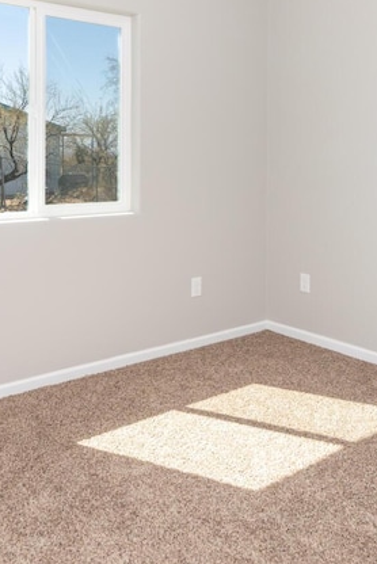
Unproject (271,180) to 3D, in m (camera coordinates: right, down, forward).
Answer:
(0.54, -0.66, 4.09)

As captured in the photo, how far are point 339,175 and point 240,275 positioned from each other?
2.97ft

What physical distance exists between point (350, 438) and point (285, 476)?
43cm

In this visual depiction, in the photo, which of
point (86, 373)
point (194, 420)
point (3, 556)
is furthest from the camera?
point (86, 373)

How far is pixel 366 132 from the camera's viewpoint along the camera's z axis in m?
3.48

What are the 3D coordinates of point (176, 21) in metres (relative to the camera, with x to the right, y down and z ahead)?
(-0.07, -1.49, 3.47)

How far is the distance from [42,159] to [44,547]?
180 cm

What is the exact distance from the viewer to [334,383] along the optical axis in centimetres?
340

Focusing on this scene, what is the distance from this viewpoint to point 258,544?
212 centimetres

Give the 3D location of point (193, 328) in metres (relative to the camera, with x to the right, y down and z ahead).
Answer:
(0.03, 0.25, 3.94)

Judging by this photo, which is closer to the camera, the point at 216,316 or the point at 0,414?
the point at 0,414

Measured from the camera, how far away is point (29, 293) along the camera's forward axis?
3.22 metres

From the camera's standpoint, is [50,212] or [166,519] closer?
[166,519]

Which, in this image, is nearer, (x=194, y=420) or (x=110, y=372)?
(x=194, y=420)

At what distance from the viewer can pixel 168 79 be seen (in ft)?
11.5

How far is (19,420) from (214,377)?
1005 millimetres

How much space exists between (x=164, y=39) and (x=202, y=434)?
2.06 meters

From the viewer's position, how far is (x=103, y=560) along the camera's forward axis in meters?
2.05

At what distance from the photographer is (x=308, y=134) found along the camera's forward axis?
150 inches

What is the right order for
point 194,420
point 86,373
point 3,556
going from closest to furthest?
point 3,556
point 194,420
point 86,373

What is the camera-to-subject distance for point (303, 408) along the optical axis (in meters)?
3.08

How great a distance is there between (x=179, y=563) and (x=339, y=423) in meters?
1.14

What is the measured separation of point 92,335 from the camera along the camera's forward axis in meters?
3.49
